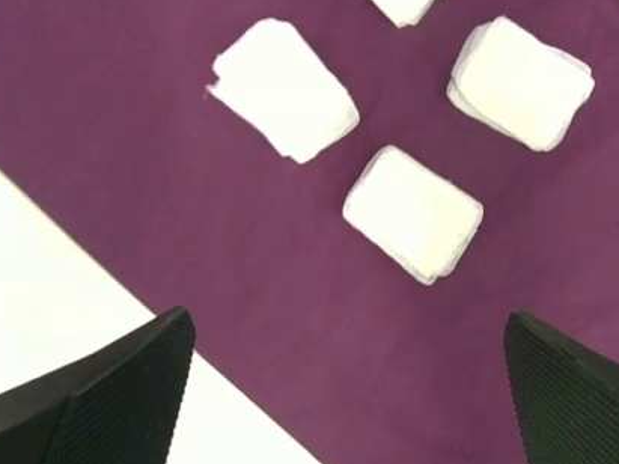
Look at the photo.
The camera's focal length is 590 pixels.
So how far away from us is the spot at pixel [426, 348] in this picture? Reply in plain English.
That's 35.5 centimeters.
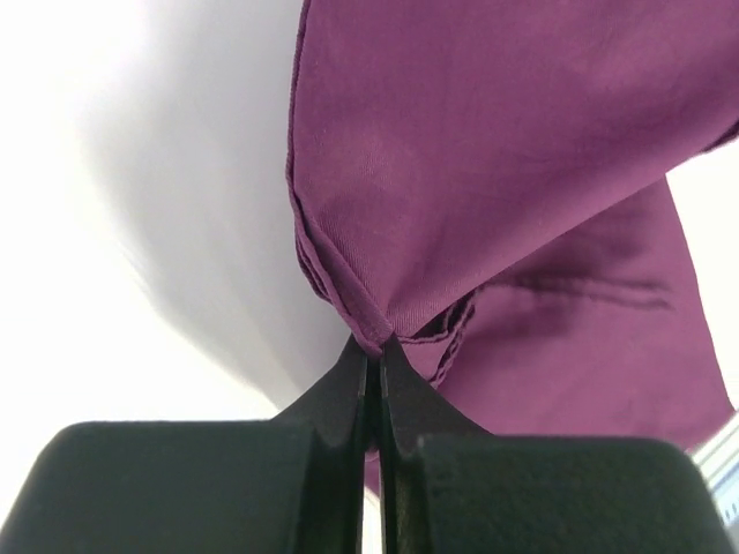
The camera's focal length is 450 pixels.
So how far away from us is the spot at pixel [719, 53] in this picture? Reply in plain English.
That's 20.8 centimeters.
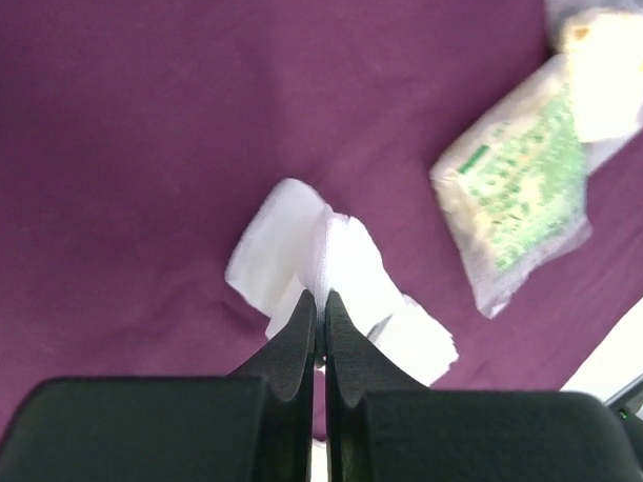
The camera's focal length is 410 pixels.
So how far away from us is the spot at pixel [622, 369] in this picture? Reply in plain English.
That's 54.1 centimeters.
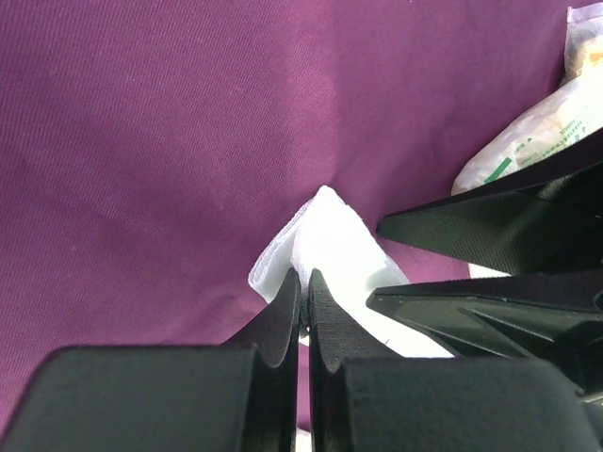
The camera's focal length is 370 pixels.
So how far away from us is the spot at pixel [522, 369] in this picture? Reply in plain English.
That's 3.2 centimeters.
